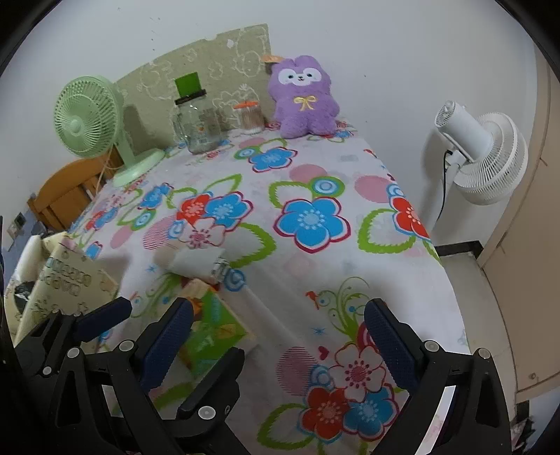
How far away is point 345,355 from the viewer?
0.435ft

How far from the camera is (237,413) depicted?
0.11 metres

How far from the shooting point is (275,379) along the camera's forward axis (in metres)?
0.13

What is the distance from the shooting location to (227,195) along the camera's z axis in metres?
0.29

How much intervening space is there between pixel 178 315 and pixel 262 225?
158 millimetres

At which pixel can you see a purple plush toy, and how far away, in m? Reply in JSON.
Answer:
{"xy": [304, 98], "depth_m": 0.360}

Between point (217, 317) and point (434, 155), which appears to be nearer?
point (217, 317)

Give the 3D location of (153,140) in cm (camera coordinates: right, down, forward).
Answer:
(-39.0, -31.0, 53.9)

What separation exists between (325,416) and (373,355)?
0.181 feet

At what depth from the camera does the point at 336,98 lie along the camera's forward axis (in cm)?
46.0

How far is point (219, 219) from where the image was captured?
25.8 cm

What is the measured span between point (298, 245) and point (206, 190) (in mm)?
188

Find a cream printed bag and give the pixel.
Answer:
(66,283)

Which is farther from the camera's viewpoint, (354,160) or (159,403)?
(354,160)

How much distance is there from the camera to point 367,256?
0.19 meters

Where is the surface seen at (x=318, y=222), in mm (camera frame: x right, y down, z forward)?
(43, -19, 228)

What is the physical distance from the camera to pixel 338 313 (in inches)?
6.15

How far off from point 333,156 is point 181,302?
12.48 inches

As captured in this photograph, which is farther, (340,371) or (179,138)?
(179,138)
